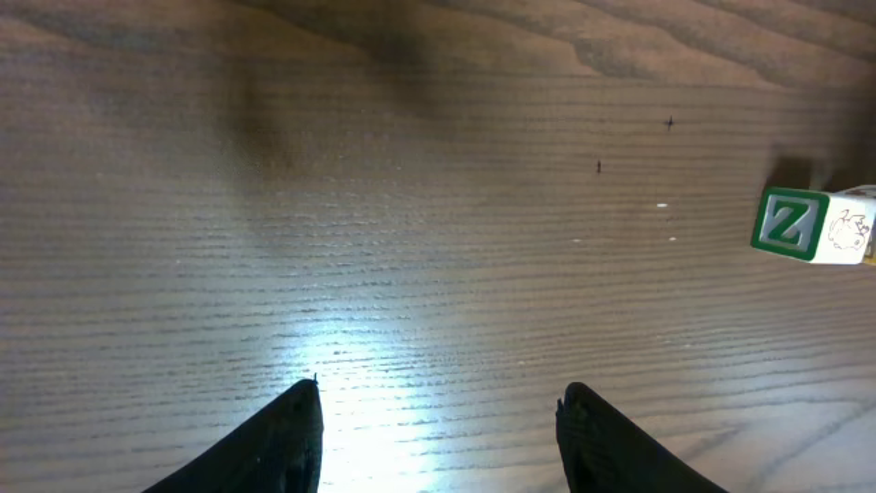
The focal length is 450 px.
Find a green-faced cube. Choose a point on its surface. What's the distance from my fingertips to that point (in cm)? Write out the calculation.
Where the fingertips would meet: pixel (437, 405), depth ~ 9.5 cm
Green-faced cube: pixel (813, 226), depth ~ 19.0 cm
Forward = object depth - fingertip depth = 19.0 - 9.5 = 9.5 cm
Right of the fingertips ~ 16.2 cm
Down from the fingertips ~ -4.3 cm
Total distance = sqrt(forward**2 + right**2 + down**2) = sqrt(9.5**2 + 16.2**2 + (-4.3)**2) = 19.3 cm
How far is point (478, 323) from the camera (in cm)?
18.5
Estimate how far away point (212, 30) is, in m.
0.137
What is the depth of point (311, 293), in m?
0.163
